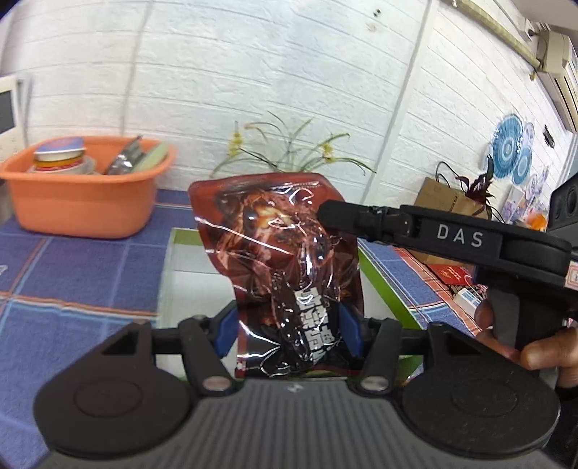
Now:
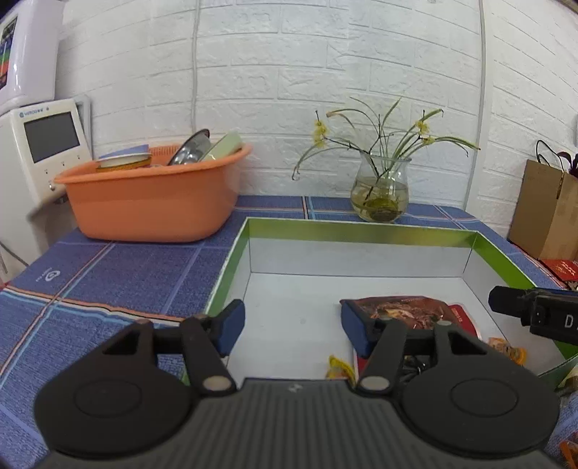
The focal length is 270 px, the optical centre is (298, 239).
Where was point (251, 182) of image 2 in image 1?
[168, 177]
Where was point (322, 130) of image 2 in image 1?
[238, 141]
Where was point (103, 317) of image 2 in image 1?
[59, 312]
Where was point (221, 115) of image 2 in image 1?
[150, 112]
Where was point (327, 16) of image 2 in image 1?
[268, 30]
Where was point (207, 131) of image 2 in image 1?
[140, 137]
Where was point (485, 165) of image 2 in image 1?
[383, 179]
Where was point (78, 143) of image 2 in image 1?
[13, 125]
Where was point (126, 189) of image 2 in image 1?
[68, 190]
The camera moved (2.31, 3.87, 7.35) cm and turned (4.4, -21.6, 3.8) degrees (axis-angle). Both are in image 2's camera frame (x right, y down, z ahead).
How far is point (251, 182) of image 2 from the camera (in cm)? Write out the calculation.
Match in image 1: (168, 177)
Lens distortion: too large to triangulate
Depth ≈ 55.9 cm
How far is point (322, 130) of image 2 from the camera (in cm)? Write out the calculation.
Match in image 1: (238, 141)
Lens distortion: too large to triangulate
Depth ≈ 43.8 cm
